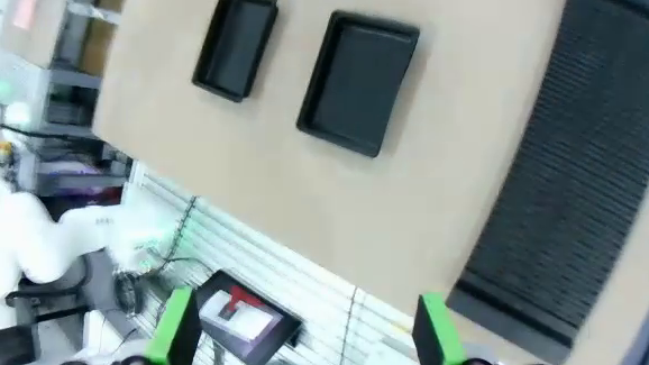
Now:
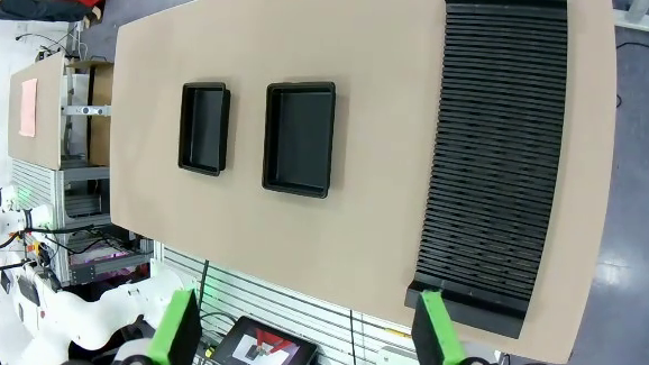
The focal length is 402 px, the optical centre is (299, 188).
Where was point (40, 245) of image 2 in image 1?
[9, 145]
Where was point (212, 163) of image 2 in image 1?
[236, 87]
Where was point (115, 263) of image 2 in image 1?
[81, 180]
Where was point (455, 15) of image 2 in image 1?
[576, 2]
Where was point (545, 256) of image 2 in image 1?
[604, 284]
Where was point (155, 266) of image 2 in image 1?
[129, 193]
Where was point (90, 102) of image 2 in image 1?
[96, 5]
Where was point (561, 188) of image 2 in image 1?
[640, 216]
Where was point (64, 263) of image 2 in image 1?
[29, 169]
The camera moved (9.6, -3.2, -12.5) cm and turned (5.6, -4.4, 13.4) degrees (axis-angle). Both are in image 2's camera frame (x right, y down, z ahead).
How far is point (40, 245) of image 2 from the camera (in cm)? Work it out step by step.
Match in image 1: (9, 145)
Lens distortion: too large to triangulate
Depth by eye: about 187.8 cm
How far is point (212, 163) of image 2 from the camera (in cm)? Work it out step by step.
Match in image 1: (236, 87)
Lens distortion: small
Without the rotation = (236, 87) rotated by (-5.6, 4.4, -13.4) degrees = (251, 142)
Parallax in x = 251 - 212 = 39 px
Pixels from centre = 251 - 299 = -48 px
Depth = (focal length * move right - pixels from centre * move ahead) / parallax = (402 * 9.6 - (-48) * (-12.5)) / 39 = (3859.2 - 600) / 39 = 3259.2 / 39 = 83.6 cm
